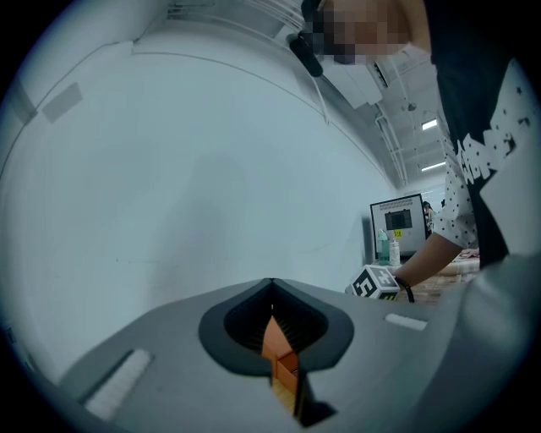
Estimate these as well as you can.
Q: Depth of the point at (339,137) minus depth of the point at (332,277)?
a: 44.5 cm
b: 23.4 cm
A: a
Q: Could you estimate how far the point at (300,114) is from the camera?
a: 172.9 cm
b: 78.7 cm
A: b
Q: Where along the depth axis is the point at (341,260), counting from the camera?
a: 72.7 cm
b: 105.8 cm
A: a
